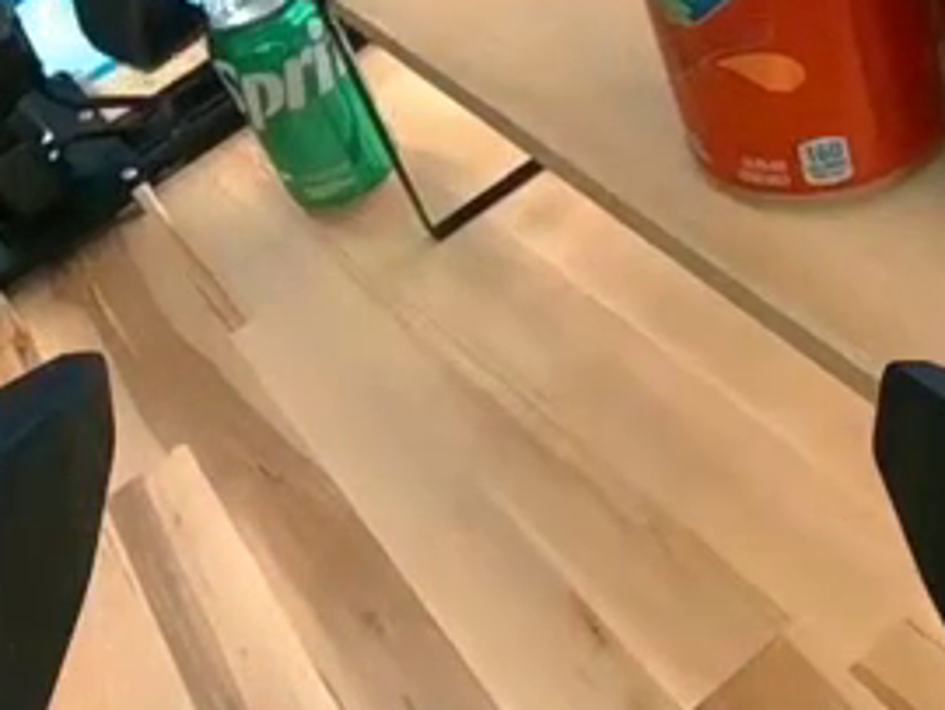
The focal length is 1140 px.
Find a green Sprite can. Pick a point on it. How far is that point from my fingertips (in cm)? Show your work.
Where the fingertips would meet: pixel (528, 398), depth ~ 10.9 cm
Green Sprite can: pixel (281, 68), depth ~ 54.7 cm
Forward = object depth - fingertip depth = 54.7 - 10.9 = 43.8 cm
Right of the fingertips ~ -7.6 cm
Down from the fingertips ~ -8.5 cm
Straight-line distance = sqrt(forward**2 + right**2 + down**2) = sqrt(43.8**2 + (-7.6)**2 + (-8.5)**2) = 45.3 cm
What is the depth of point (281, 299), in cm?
57.2
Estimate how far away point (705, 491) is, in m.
0.40
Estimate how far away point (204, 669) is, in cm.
42.0
